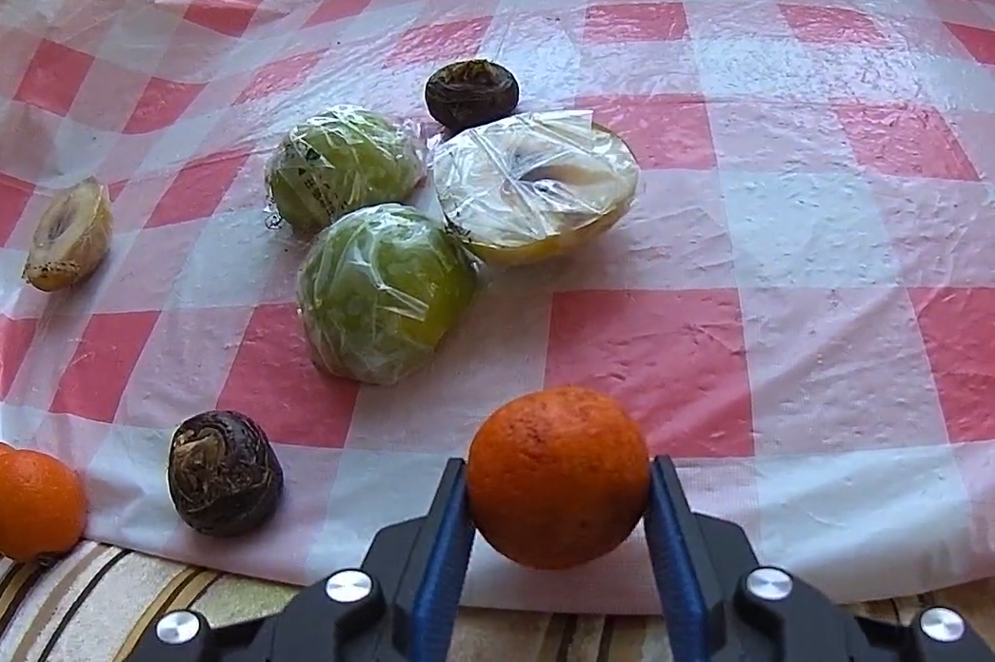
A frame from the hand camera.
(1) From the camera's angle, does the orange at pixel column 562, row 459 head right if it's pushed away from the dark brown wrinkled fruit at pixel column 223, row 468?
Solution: yes
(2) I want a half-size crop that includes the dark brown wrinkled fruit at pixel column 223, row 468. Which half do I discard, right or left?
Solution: right
